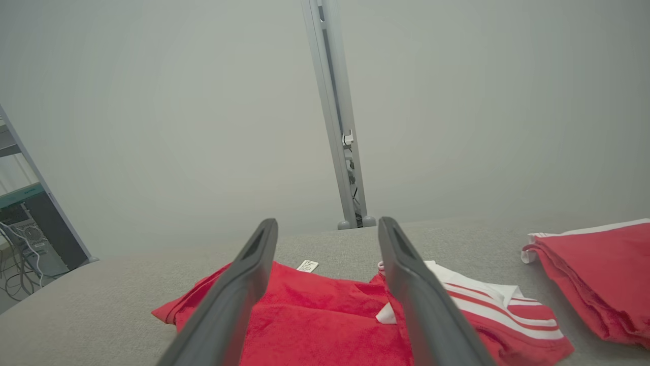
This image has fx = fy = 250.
Looking at this photo, what's the depth of the spot at (96, 141)? Roughly is fine. About 0.76 meters
Looking at this photo, what's the depth of the spot at (431, 79)? Roughly is fine. About 0.60 meters
Looking at this photo, what's the depth of the spot at (410, 70)? Roughly is fine. About 0.60 meters
Looking at this photo, what's the depth of the spot at (451, 19)? Roughly is fine. About 0.55 meters
Looking at this photo, what's the depth of the spot at (388, 198)? Roughly is fine. About 0.73 meters
Looking at this photo, what's the depth of the spot at (443, 66)? Roughly is fine. About 0.59 meters
what is distance of the spot at (284, 127) to the camera
Roughly is fine. About 0.68 meters
